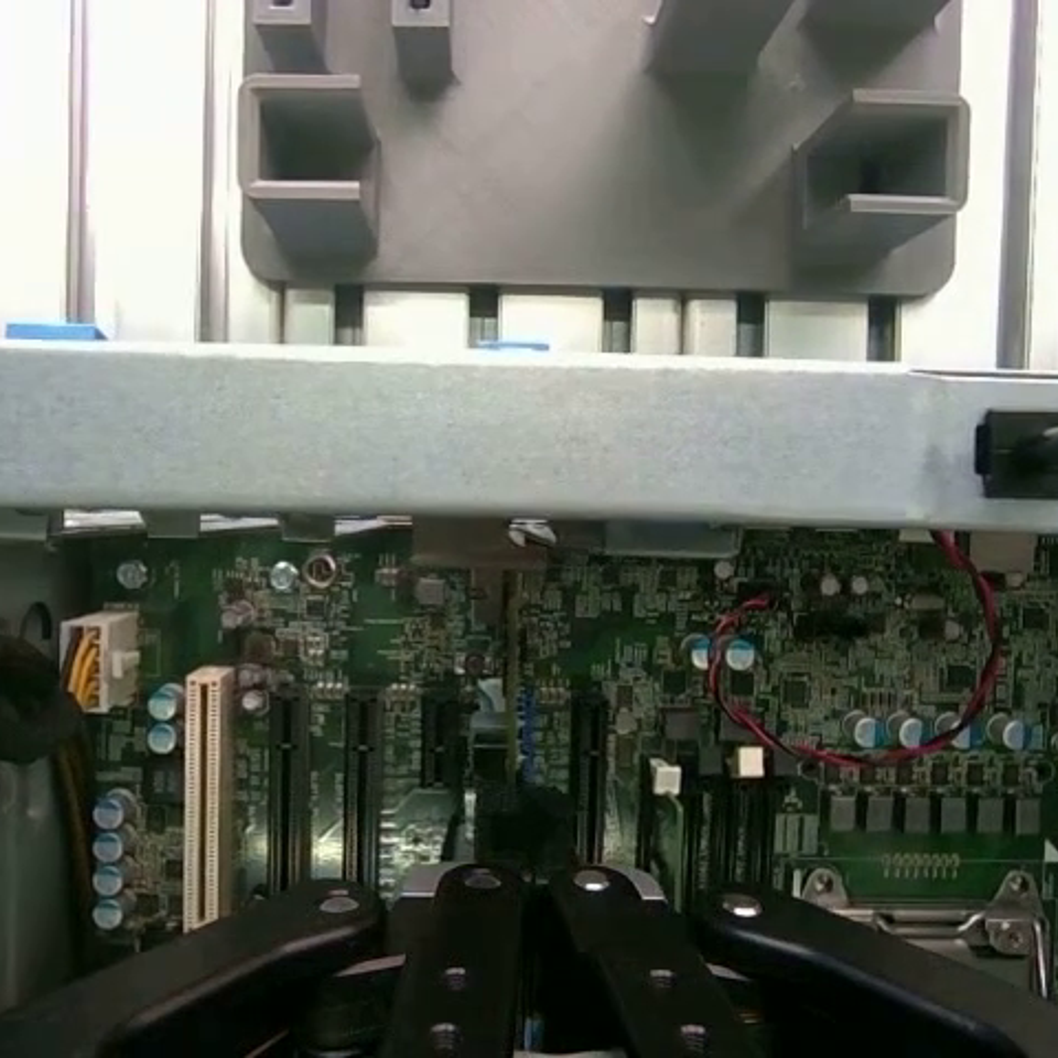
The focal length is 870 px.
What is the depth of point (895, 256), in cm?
25.3
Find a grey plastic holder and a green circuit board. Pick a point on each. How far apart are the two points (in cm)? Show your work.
Grey plastic holder: pixel (594, 133), depth ≈ 25.4 cm
Green circuit board: pixel (660, 664), depth ≈ 24.0 cm
Gap across the image ≈ 15.5 cm
Depth gap = 25.4 − 24.0 = 1.4 cm
Distance = √(gap across the image² + depth gap²) = √(15.5² + 1.4²) = 15.6 cm
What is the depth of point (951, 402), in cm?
8.9
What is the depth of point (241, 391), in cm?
8.7
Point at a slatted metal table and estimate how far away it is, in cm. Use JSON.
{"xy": [1, 179], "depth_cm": 25.7}
